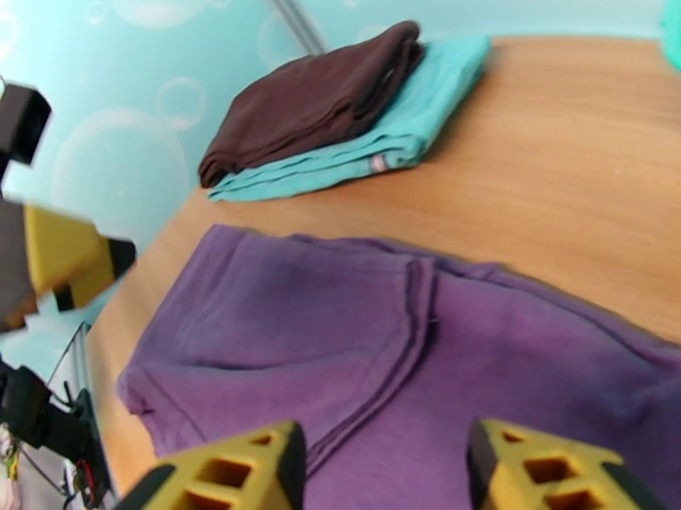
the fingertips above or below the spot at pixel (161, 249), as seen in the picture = Below
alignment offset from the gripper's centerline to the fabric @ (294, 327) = Left: 6.9 centimeters and down: 9.8 centimeters
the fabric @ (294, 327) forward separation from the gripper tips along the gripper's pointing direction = 16.1 centimeters
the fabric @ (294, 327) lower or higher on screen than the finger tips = Higher
